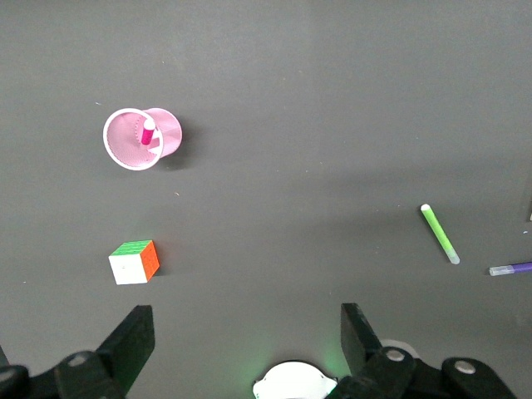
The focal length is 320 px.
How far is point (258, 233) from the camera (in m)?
0.610
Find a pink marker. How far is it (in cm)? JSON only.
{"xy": [148, 124], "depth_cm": 45.2}
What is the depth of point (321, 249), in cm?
61.2
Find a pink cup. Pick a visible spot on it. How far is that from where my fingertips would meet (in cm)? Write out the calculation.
Where the fingertips would meet: at (248, 324), depth ≈ 16.4 cm
Pink cup: at (125, 125), depth ≈ 50.5 cm
Forward = object depth − fingertip depth = 50.5 − 16.4 = 34.1 cm
Right of the fingertips ≈ -21.6 cm
Down from the fingertips ≈ -18.5 cm
Straight-line distance = √(forward² + right² + down²) = √(34.1² + (-21.6)² + (-18.5)²) = 44.4 cm
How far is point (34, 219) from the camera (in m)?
0.636
